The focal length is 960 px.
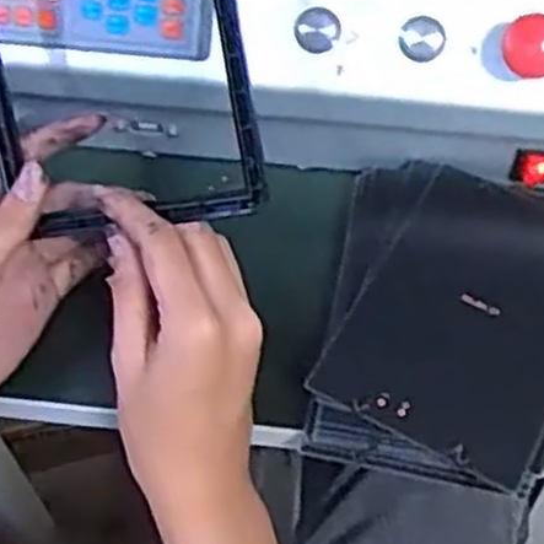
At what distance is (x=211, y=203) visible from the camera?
1.372ft

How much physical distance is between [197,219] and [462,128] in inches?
5.64

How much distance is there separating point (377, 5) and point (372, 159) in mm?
91

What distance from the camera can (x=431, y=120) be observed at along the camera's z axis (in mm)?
465

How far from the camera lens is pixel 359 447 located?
0.431m

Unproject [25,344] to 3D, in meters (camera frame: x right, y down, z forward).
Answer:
(-0.116, 0.034, 0.465)

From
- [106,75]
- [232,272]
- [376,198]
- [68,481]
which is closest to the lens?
[232,272]

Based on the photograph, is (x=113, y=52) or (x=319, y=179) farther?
(x=319, y=179)

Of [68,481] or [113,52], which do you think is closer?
[113,52]

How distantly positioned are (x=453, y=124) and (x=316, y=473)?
239mm

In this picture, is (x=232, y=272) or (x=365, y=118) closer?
(x=232, y=272)

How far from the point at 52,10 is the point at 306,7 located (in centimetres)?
12.1

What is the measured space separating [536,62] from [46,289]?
25.4 cm

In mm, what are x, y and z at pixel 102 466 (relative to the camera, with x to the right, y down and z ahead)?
(-216, 248, 1265)

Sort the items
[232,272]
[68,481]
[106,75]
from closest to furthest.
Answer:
1. [232,272]
2. [106,75]
3. [68,481]

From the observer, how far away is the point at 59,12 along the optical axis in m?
0.458

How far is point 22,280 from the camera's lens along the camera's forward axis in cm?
45.8

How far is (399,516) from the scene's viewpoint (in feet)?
1.817

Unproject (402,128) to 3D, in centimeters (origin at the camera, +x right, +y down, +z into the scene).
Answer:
(6.5, -7.2, 47.5)

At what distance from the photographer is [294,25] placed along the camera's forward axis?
0.449 meters

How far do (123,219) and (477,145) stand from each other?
0.621 feet

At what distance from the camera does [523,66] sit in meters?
0.430

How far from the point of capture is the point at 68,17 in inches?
18.04
